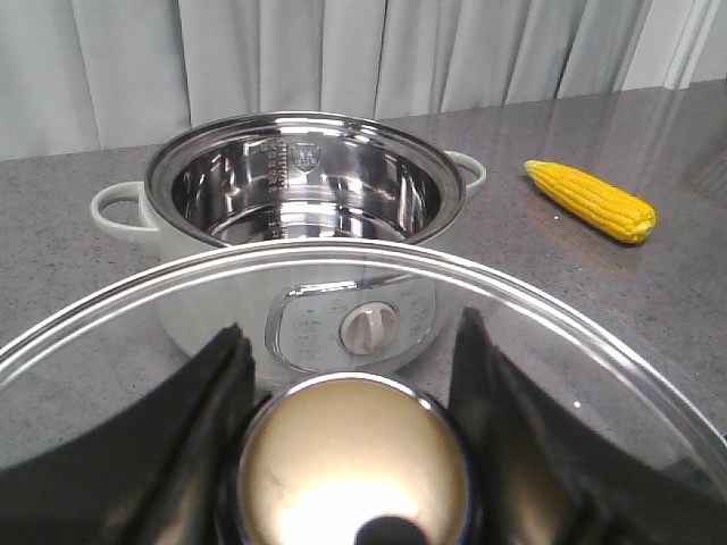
Which sideways nudge to the corn is the risky one with the round knob nearby, right or left from the camera's view?
left
If depth is the z coordinate along the optical axis, pointing away from the lens, is the depth of the round knob lower than that of the corn?
yes
If someone viewed this photo upside down, would the corn look higher than the round knob to them?
no
If the corn were knocked straight sideways toward the farther of the photo's left and right edges, which edge would it head for, left or right?
left
If you moved straight from the lens to each object at the same pace, which trip, to the round knob or the corn, would be quicker?
the round knob
